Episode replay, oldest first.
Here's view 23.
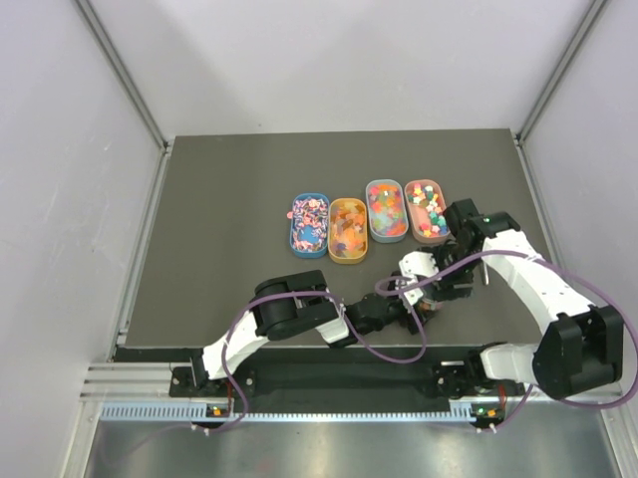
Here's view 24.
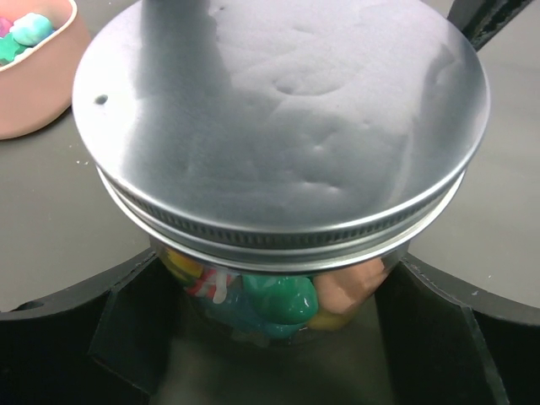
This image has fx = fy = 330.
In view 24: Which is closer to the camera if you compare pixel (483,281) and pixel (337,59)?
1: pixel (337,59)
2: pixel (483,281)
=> 1
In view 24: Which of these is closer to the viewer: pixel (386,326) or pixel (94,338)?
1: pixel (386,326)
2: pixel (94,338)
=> 2
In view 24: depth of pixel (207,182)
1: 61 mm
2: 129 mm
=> 1
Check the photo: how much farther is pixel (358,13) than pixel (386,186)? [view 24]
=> 20 mm
